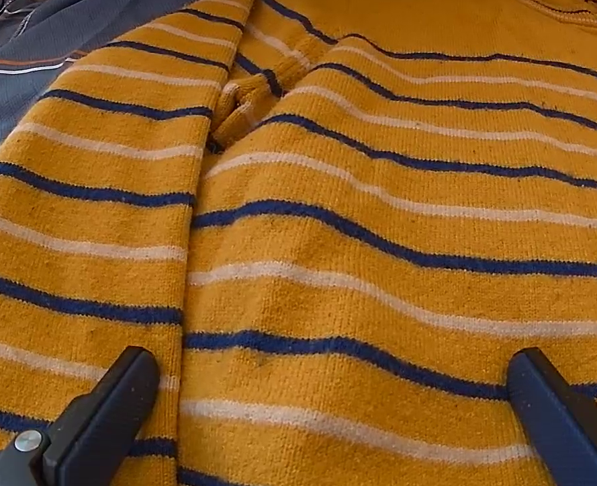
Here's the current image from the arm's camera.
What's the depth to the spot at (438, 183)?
13.3 cm
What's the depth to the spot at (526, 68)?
16.9 cm
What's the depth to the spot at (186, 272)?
12.4 cm
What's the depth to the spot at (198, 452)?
9.3 cm
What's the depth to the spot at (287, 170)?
12.9 cm
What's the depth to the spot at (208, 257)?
12.5 cm
